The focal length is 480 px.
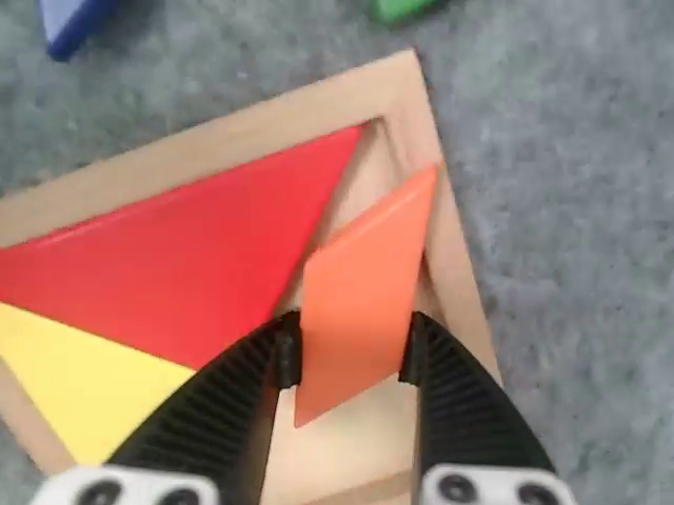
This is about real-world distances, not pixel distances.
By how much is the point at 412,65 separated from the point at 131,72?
2.53 inches

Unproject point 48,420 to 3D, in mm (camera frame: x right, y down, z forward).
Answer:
(-80, 49, 135)

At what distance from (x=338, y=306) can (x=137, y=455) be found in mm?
55

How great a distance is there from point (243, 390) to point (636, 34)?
0.410 feet

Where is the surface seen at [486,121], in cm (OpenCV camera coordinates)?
(3.8, -3.2, 12.0)

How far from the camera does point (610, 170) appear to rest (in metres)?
0.126

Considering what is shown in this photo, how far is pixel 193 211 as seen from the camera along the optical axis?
4.70 inches

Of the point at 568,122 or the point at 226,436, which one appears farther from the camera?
the point at 568,122

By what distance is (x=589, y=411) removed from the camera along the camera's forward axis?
0.497 feet

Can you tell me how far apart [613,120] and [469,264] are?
51mm

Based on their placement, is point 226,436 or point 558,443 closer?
point 226,436

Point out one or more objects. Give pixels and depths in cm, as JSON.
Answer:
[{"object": "orange parallelogram", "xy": [361, 284], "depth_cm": 11.7}, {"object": "red triangle", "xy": [180, 254], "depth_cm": 12.3}]

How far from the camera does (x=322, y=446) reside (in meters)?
0.151

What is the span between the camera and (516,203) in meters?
0.127

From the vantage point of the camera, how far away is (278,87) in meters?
0.115

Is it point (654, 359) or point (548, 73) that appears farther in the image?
point (654, 359)

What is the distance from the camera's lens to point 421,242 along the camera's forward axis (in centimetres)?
11.4

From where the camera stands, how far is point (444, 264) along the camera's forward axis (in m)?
0.130
